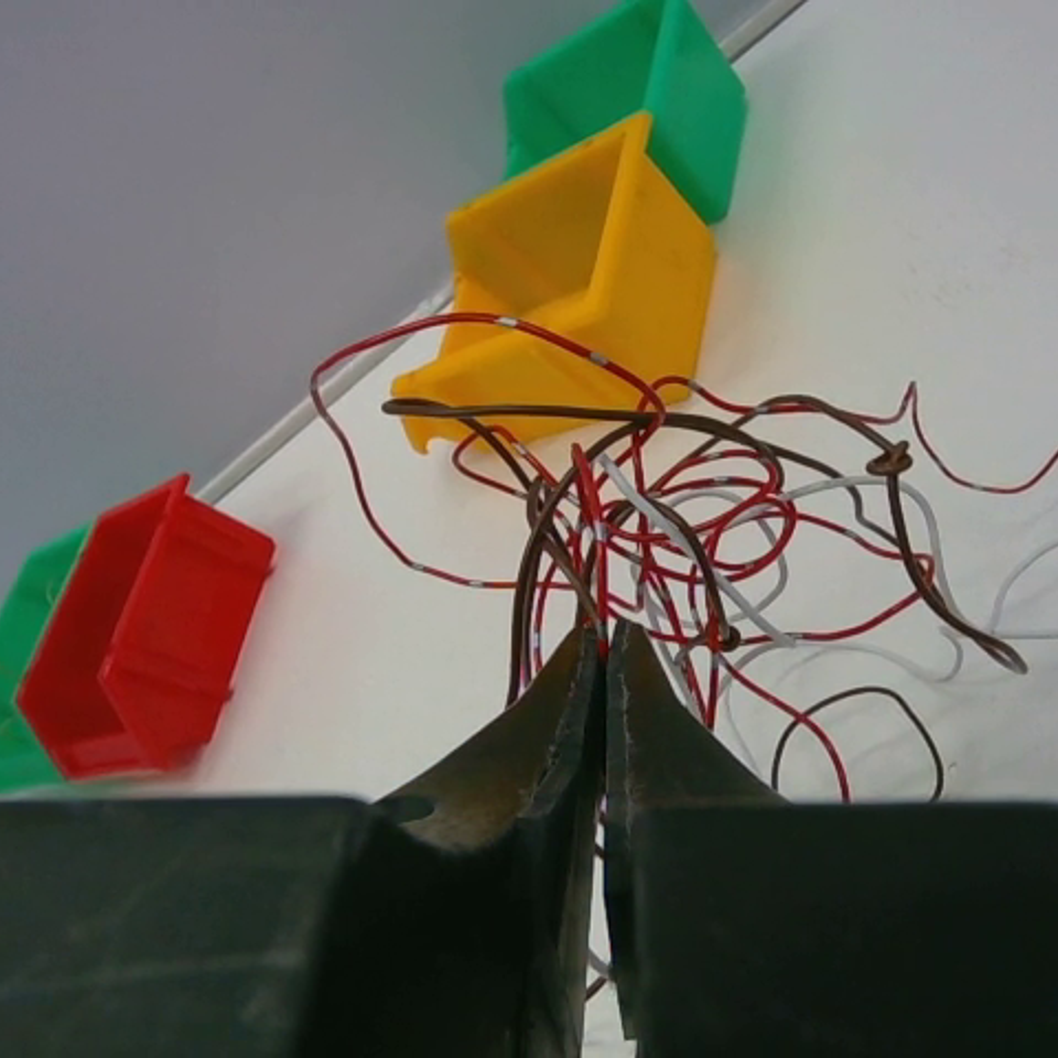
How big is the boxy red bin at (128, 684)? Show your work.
Real span ≈ 18.2 cm
Edge pixels: (87, 776), (207, 506)
Span in pixels = √((207 − 87)² + (776 − 506)²) = 295 px
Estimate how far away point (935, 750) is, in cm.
26.8
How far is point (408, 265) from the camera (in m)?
0.64
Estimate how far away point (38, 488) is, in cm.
71.4
